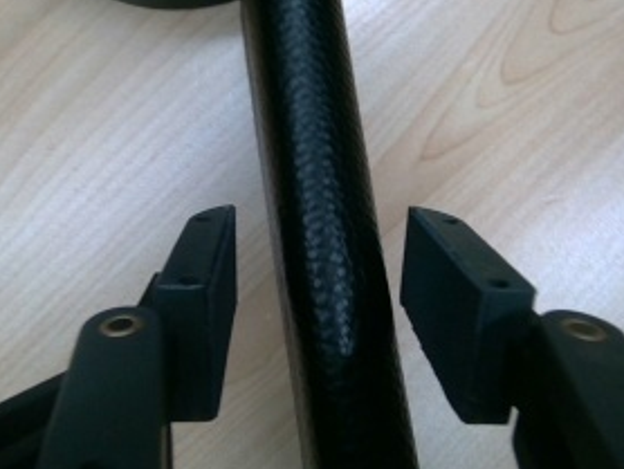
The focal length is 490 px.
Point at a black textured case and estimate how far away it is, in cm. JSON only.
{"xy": [351, 400], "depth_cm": 8.6}
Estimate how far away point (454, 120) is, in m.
0.19
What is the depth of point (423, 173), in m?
0.19
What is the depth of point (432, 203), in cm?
18.6
